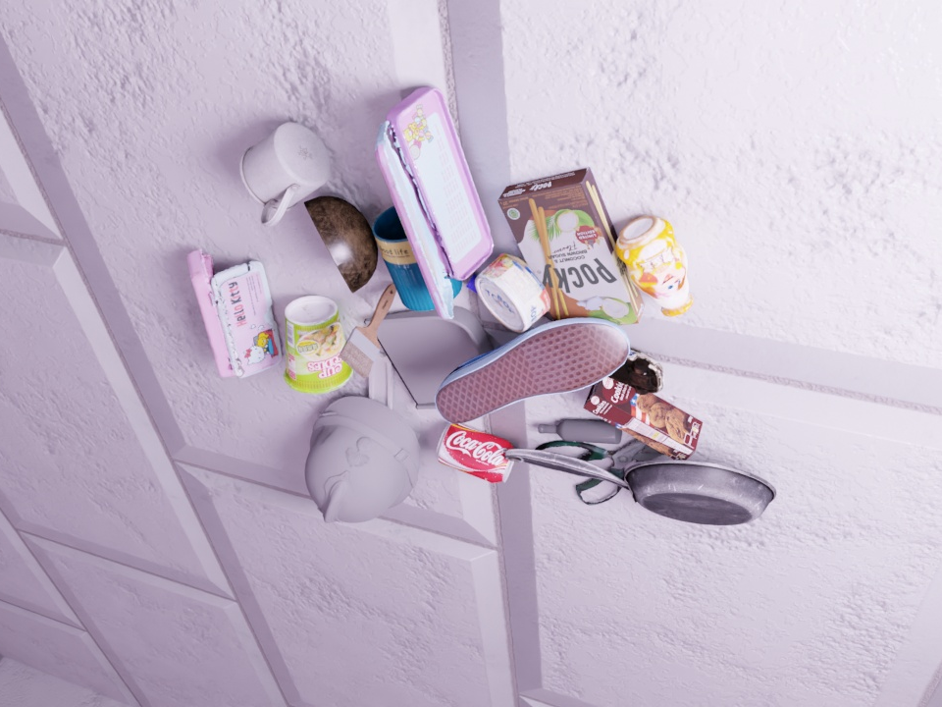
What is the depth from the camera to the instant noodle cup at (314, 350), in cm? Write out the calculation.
Edge pixels: (317, 295), (317, 394)
Real size across the view ≈ 13.5 cm
Apparent size = 394 − 295 = 99 px
Focal length ≈ 900 px
Depth = focal length × real size / apparent size = 900 × 13.5 / 99 = 122.7 cm
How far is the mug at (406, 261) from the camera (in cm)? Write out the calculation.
Edge pixels: (380, 213), (456, 297)
Real size across the view ≈ 13.3 cm
Apparent size = √((456 − 380)² + (297 − 213)²) = 113 px
Depth = focal length × real size / apparent size = 900 × 13.3 / 113 = 105.9 cm
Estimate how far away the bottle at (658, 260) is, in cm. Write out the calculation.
Edge pixels: (633, 218), (681, 314)
Real size across the view ≈ 11.3 cm
Apparent size = √((681 − 633)² + (314 − 218)²) = 107 px
Depth = focal length × real size / apparent size = 900 × 11.3 / 107 = 95.0 cm
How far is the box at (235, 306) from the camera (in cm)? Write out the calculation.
Edge pixels: (199, 249), (231, 377)
Real size across the view ≈ 18.7 cm
Apparent size = √((231 − 199)² + (377 − 249)²) = 132 px
Depth = focal length × real size / apparent size = 900 × 18.7 / 132 = 127.5 cm
